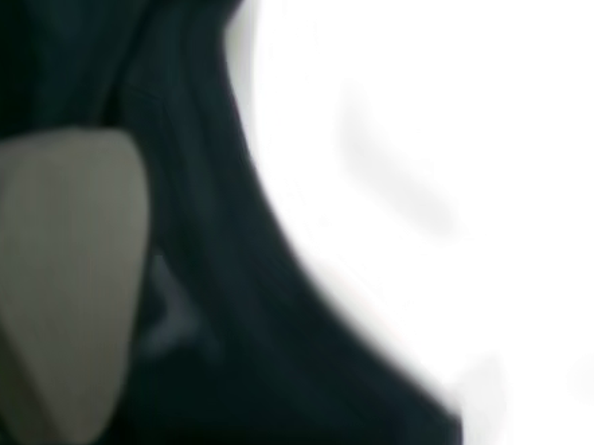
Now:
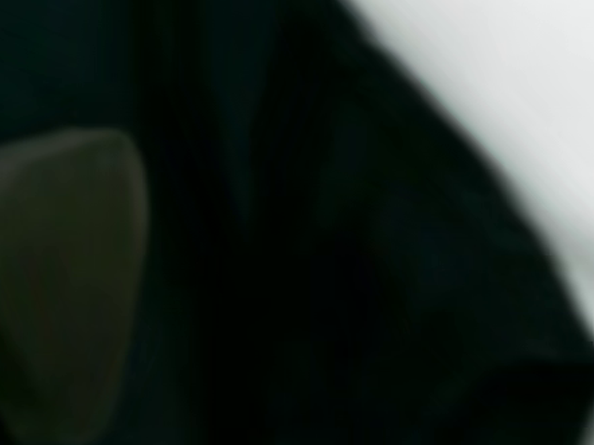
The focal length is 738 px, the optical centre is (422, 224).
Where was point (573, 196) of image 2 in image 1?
out of view
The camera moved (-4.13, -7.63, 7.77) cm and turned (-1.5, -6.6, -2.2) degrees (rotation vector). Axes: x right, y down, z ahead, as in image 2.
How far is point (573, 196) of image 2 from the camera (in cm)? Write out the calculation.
Same point in image 1: out of view, so can't triangulate
Depth ≈ 12.2 cm
